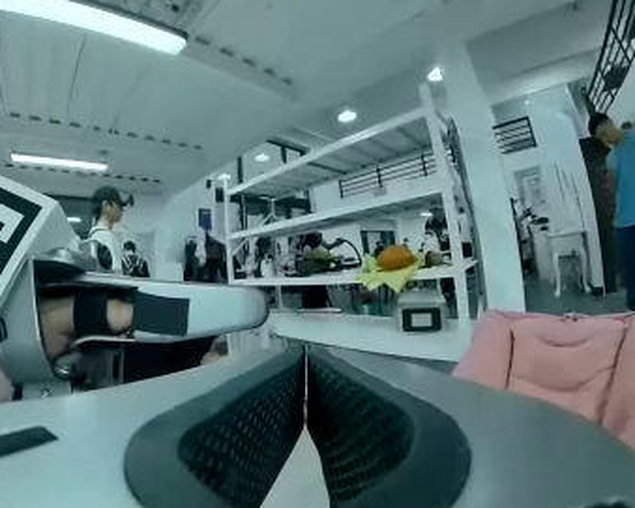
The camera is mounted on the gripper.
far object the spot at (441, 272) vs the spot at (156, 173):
the spot at (156, 173)
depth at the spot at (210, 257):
16.5 feet
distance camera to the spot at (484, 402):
0.2 feet
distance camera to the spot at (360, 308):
10.3 feet
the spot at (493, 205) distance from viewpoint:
4.9 feet
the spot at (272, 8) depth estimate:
4.8 feet
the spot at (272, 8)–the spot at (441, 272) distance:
6.5 feet
